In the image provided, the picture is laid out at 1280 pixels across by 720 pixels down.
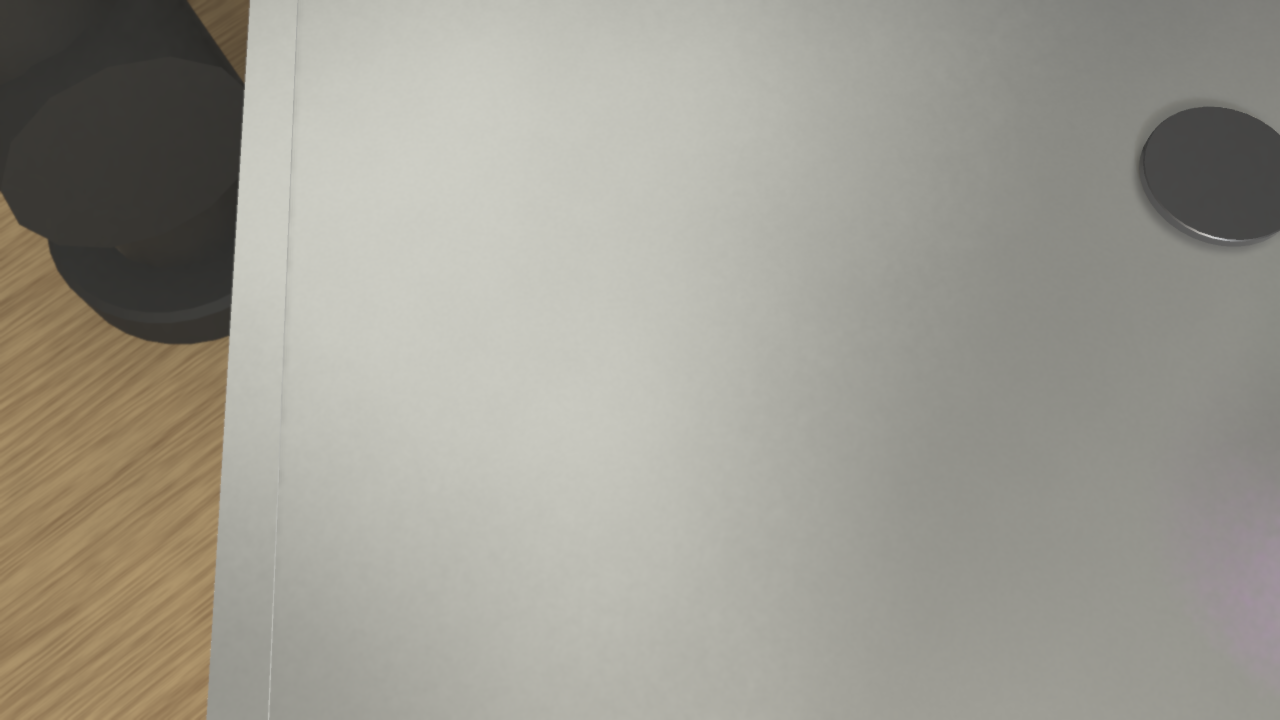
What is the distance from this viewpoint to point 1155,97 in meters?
0.192

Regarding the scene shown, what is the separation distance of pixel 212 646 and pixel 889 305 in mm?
110

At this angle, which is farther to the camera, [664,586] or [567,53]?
[567,53]

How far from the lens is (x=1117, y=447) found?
0.553 feet

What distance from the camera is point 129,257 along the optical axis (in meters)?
0.589

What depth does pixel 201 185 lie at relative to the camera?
522 millimetres

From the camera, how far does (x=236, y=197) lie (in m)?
0.582

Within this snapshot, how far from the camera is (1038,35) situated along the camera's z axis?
0.647ft

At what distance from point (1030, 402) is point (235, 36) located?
632mm

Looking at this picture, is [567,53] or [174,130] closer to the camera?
[567,53]

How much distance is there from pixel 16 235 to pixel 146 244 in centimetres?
12.6

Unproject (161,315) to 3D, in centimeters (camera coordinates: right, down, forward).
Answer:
(-24.1, -2.2, 58.2)

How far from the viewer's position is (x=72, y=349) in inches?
24.11

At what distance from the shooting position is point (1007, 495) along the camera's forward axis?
16.6 centimetres

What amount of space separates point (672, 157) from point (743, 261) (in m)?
0.022

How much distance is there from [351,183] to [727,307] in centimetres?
6.5

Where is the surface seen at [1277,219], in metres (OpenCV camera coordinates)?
(0.099, -0.022, 0.180)

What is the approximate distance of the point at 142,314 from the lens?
582mm

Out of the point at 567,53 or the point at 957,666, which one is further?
the point at 567,53

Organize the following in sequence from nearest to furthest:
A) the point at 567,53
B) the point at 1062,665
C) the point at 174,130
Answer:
the point at 1062,665 → the point at 567,53 → the point at 174,130

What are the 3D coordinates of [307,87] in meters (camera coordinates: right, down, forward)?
(-0.056, -0.046, 0.196)

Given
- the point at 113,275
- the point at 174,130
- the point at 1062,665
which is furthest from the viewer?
the point at 113,275
